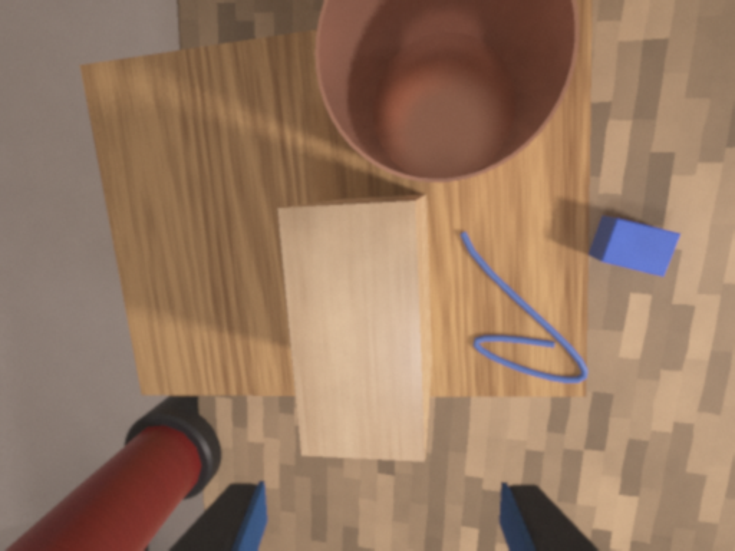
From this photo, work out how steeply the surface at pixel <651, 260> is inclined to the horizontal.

Roughly 0 degrees.

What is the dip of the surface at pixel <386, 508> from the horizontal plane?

Roughly 0 degrees.

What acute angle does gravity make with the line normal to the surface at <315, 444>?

Roughly 0 degrees.

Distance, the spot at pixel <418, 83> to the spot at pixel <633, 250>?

Roughly 18.9 centimeters.

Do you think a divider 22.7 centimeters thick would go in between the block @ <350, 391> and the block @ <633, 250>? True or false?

False.

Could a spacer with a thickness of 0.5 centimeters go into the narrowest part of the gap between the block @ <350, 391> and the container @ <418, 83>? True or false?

True.

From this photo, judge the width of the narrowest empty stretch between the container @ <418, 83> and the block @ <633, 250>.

Roughly 8.7 centimeters.

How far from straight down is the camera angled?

Roughly 15 degrees.

